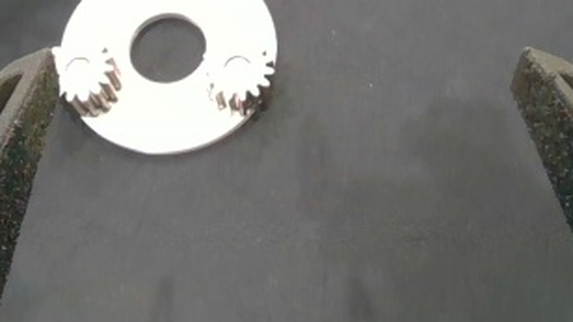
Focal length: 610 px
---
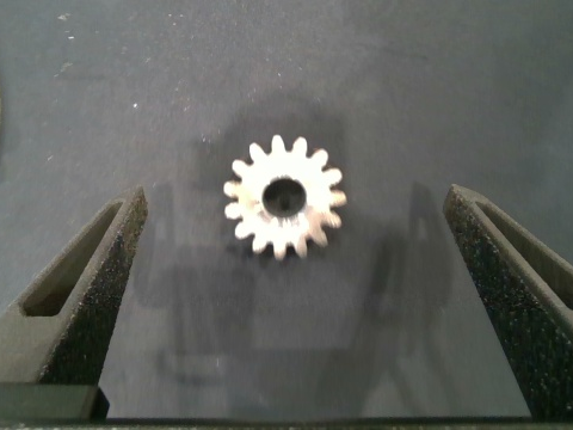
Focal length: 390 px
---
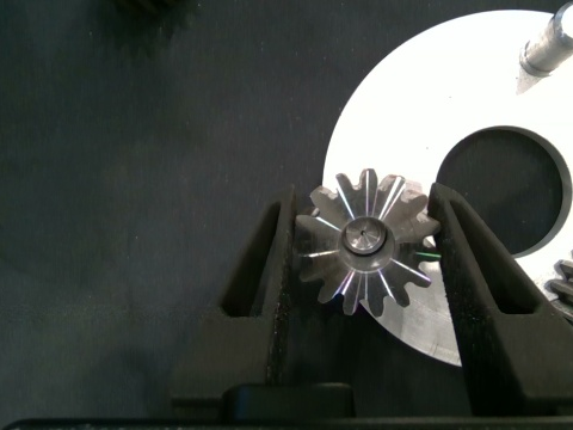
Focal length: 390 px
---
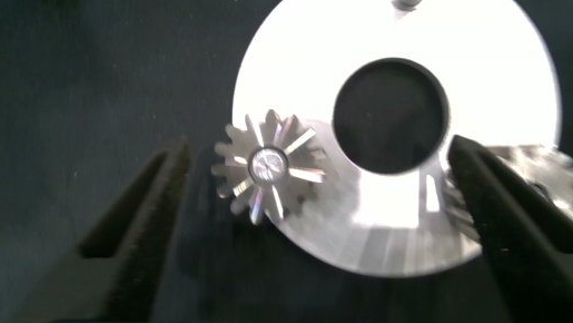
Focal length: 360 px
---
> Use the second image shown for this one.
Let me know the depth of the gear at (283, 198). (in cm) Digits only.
15.8
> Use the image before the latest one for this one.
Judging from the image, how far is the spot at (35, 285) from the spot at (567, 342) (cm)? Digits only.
20.6
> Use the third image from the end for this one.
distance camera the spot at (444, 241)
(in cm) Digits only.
16.5
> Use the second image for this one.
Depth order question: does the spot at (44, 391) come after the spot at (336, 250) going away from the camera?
No.
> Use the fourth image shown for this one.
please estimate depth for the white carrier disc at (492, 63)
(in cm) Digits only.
15.3
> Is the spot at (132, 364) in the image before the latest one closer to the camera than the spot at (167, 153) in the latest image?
No.
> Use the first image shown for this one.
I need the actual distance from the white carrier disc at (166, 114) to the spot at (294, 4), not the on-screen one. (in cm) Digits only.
11.3
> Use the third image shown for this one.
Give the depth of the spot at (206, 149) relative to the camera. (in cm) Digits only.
16.9
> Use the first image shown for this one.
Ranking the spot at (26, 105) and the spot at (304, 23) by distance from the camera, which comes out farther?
spot at (304, 23)
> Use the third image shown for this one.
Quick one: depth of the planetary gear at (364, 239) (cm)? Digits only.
11.0
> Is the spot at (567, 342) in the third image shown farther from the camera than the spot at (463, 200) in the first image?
No.
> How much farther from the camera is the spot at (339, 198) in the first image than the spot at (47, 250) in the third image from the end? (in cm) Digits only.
19.6
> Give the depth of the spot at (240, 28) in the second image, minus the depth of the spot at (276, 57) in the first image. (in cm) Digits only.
-23.3
